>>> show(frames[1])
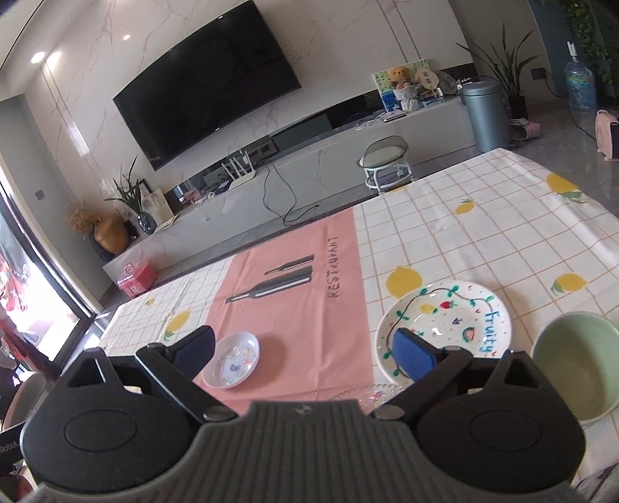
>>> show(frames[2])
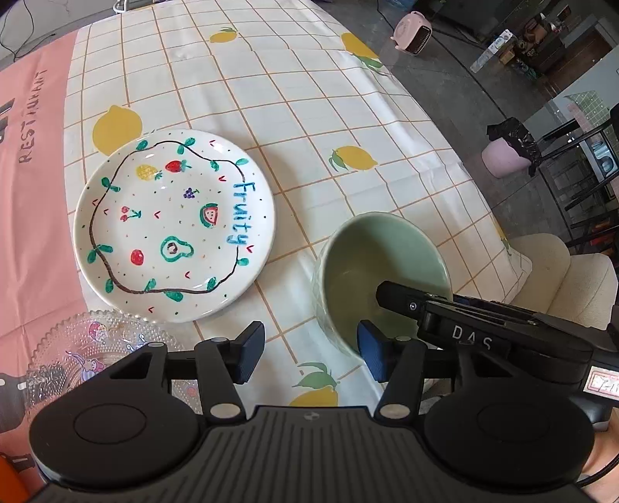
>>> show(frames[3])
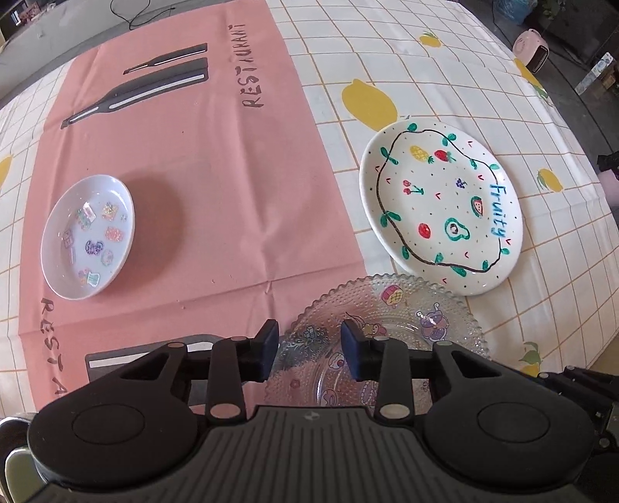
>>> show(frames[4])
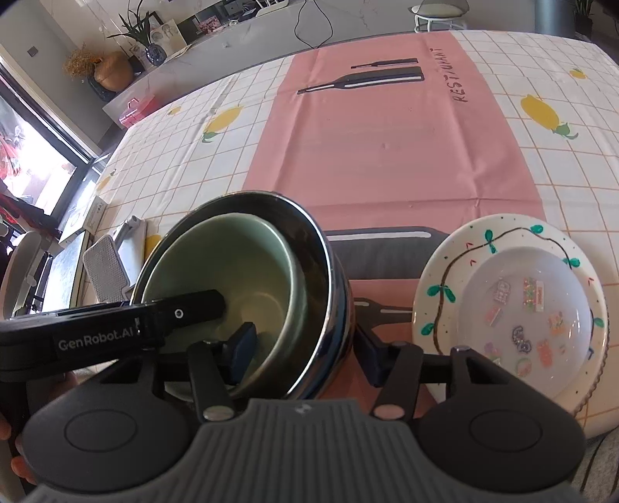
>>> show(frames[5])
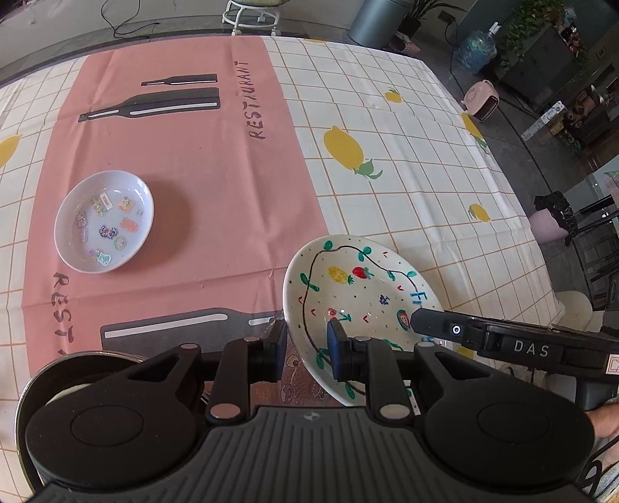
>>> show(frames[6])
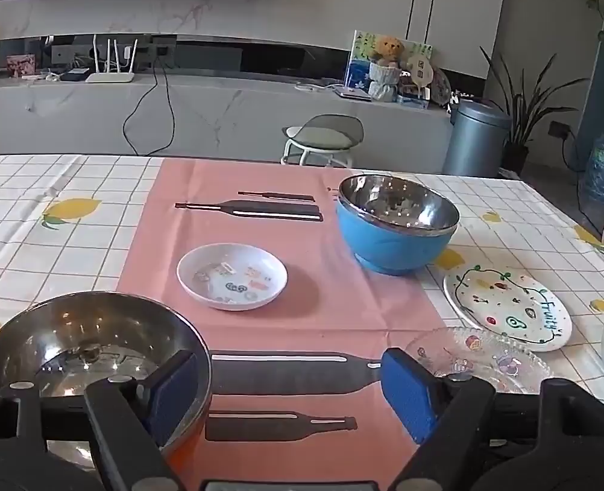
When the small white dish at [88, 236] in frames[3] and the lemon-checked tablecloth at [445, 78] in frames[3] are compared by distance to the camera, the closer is the small white dish.
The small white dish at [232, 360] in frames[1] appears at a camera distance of 387 millimetres.
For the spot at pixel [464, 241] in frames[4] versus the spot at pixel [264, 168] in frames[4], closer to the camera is the spot at pixel [464, 241] in frames[4].
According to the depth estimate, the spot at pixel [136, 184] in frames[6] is 559 millimetres from the camera.
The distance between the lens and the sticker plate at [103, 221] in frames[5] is 200 millimetres.
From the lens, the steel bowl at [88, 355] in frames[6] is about 234 millimetres away.
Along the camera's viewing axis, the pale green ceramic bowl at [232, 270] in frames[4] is 154 millimetres out.
